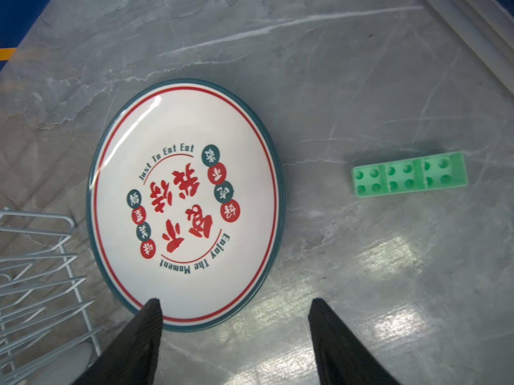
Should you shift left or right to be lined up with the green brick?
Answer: right
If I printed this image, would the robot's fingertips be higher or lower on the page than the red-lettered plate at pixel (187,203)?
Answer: lower
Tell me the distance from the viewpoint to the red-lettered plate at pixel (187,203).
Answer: 19.6 cm
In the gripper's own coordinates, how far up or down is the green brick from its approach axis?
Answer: 3.2 cm up
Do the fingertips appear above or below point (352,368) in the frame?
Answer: above
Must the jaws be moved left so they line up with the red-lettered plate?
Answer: yes
